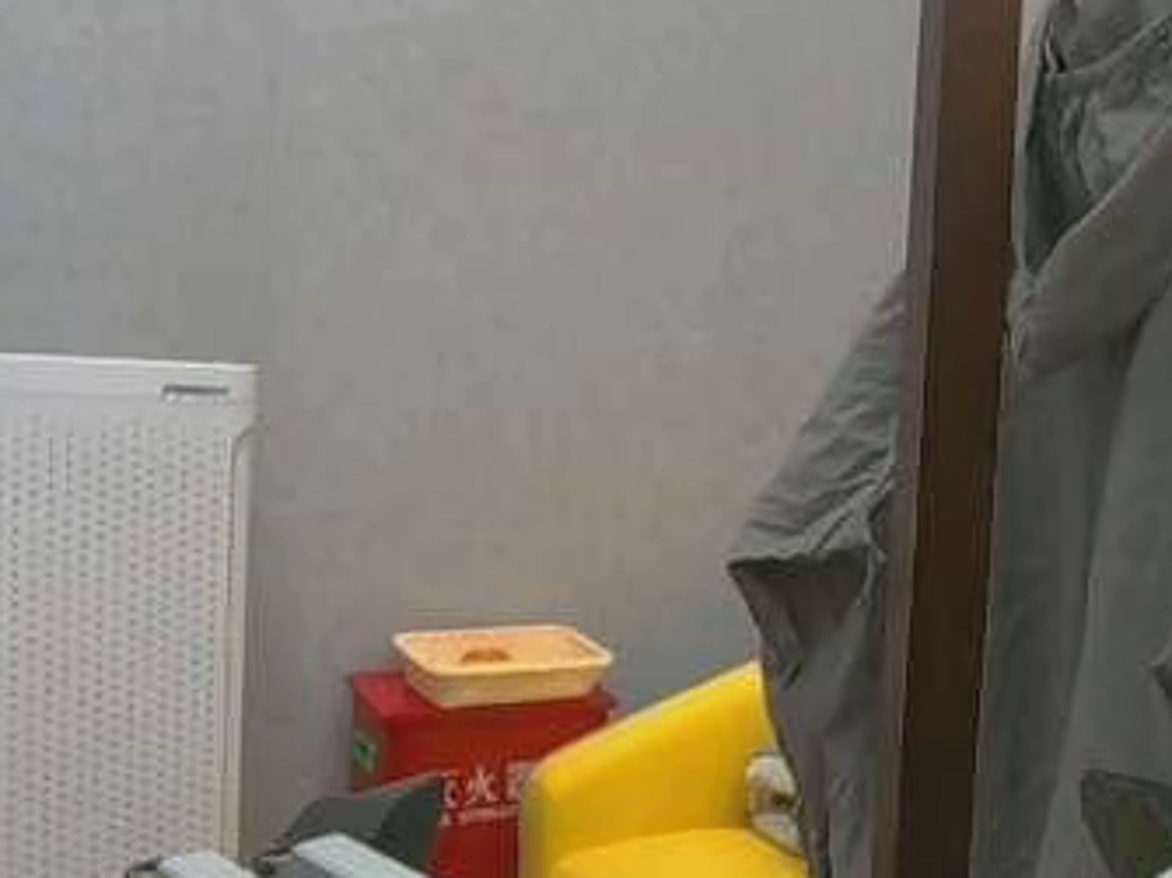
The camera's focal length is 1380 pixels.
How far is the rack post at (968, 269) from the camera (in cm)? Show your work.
Actual size ~ 4.5 cm
Edges: (908, 266), (1006, 271)
Size in pixels = sqrt((1006 - 908)**2 + (271 - 266)**2) = 98 px
Distance = focal length * actual size / size in pixels = 1380 * 4.5 / 98 = 63.4 cm
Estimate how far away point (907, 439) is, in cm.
63.4
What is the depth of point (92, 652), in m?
1.466
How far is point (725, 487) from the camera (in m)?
2.332
